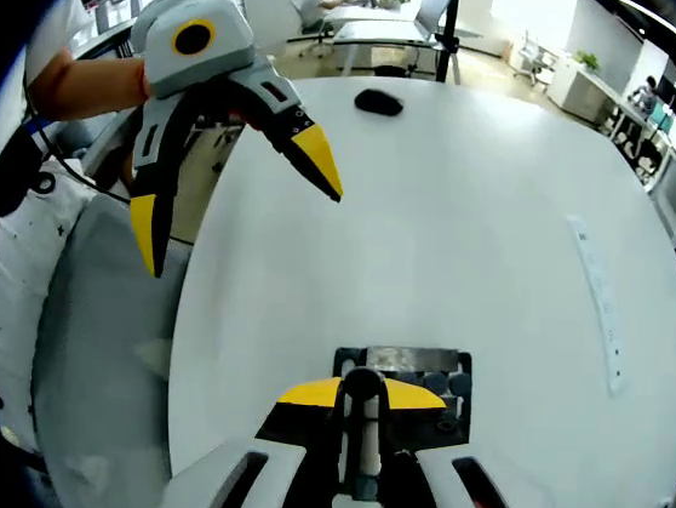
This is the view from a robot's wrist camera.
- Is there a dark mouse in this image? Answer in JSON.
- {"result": true}
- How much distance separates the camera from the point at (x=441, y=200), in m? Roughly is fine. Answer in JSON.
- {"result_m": 0.32}
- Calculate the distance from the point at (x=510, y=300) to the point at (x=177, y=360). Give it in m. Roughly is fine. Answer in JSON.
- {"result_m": 0.39}
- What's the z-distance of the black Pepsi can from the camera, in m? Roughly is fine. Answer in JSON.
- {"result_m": null}
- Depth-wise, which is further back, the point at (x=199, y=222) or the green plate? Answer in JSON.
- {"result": null}
